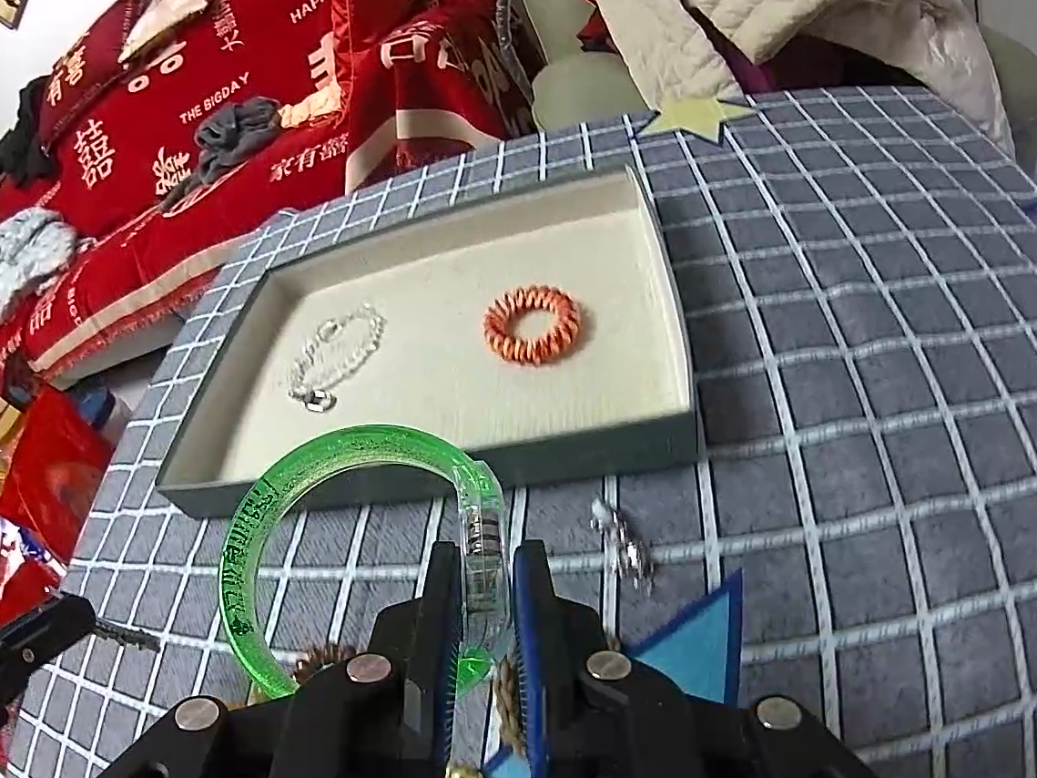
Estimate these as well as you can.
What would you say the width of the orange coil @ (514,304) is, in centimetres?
It measures about 5.2 centimetres.
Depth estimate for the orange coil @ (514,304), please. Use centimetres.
Maybe 30.9 centimetres.
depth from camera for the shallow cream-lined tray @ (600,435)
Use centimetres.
Roughly 20.9 centimetres.
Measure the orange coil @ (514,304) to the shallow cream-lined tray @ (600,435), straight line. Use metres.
Best guess: 0.125 metres.
